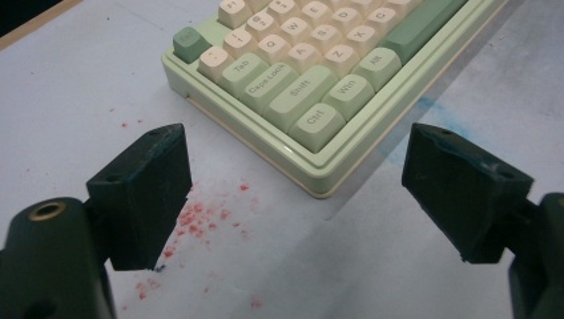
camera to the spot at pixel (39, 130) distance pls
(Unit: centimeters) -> 21.9 cm.
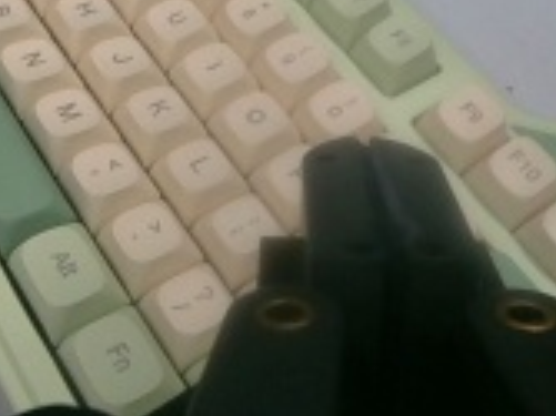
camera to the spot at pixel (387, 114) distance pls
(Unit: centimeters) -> 18.8 cm.
